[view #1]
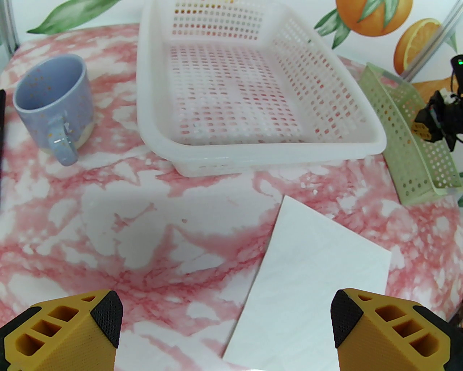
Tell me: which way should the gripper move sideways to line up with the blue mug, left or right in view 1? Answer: Left.
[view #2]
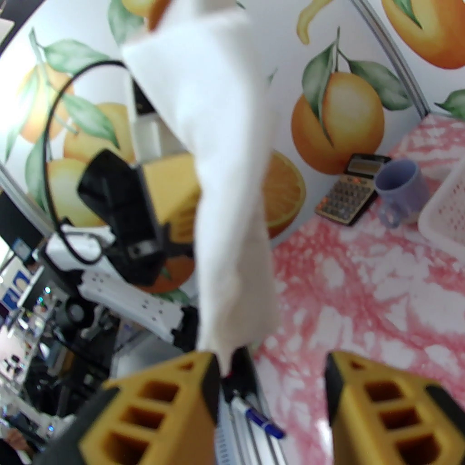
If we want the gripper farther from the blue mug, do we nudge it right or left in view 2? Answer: Left.
